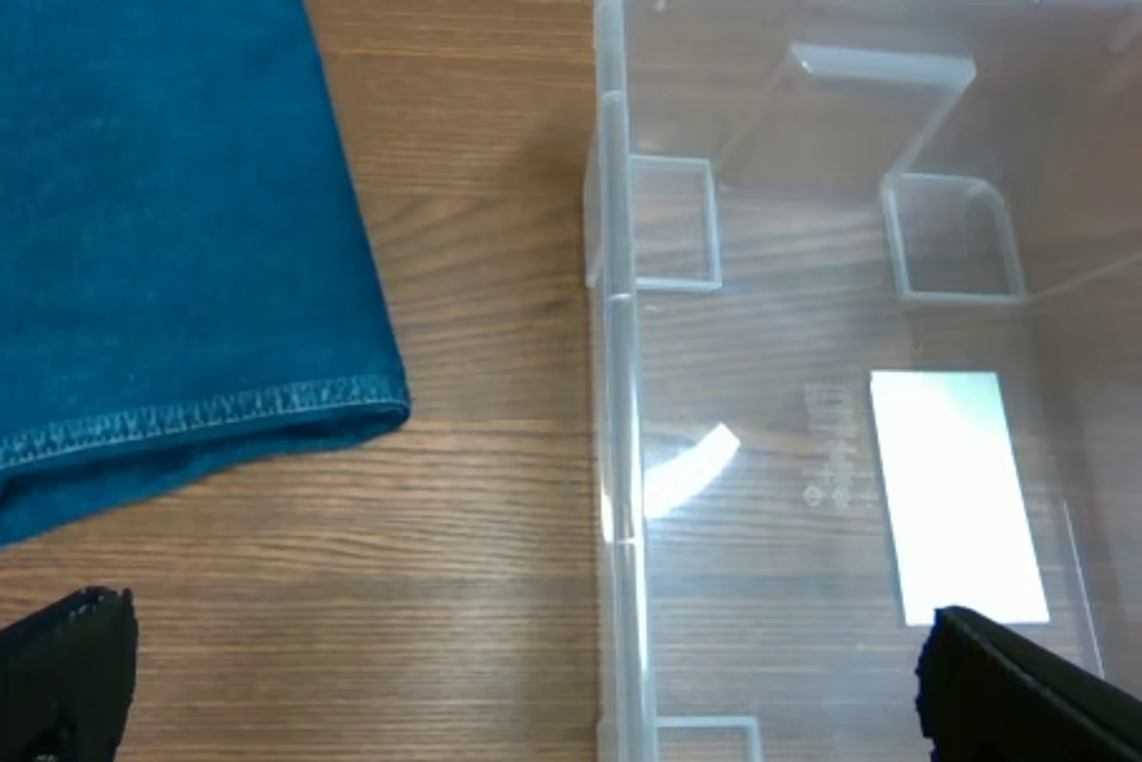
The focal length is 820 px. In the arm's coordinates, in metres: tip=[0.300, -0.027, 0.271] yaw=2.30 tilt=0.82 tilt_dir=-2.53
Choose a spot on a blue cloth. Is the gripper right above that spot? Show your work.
Blue cloth: pixel (36, 56)
Where the gripper would land: (443, 644)
Gap right in the image ≈ -0.195 m
Gap up in the image ≈ 0.245 m
Image right, in the arm's axes = (cos(yaw), sin(yaw)) = (cos(2.30), sin(2.30)) = (-0.666, 0.746)
Image up, in the arm's axes = (-sin(yaw), cos(yaw)) = (-0.746, -0.666)
Move = gap right * image right + gap up * image up = -0.195 * (-0.666, 0.746) + 0.245 * (-0.746, -0.666) = (-0.053, -0.309) m
Goal = tip + move = (0.300, -0.027) + (-0.053, -0.309) = (0.247, -0.336) m
Length of the move = sqrt((-0.053)^2 + (-0.309)^2) = 0.314 m
Lined up (within 0.02 m)? 0.314 >= 0.02, so no
